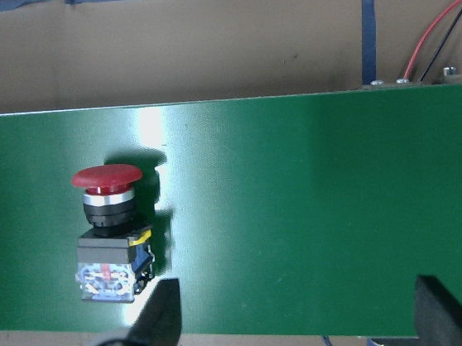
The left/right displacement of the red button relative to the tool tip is 10.2 centimetres to the left.
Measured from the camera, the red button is 22.6 centimetres away.
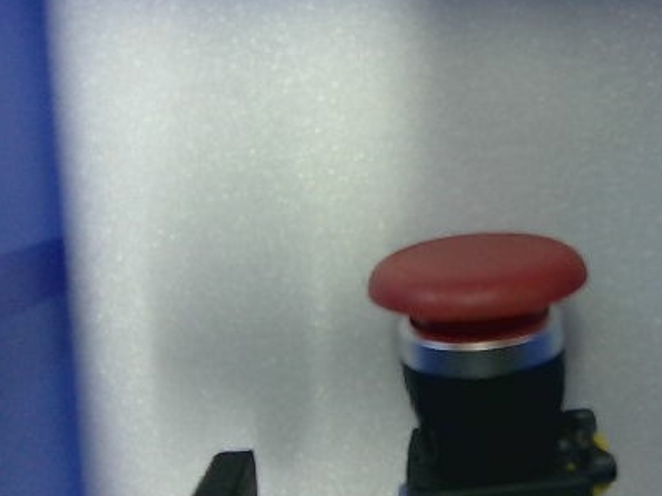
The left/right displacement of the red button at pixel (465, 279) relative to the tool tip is 0.8 centimetres to the left.
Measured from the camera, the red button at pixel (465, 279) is 12.5 centimetres away.
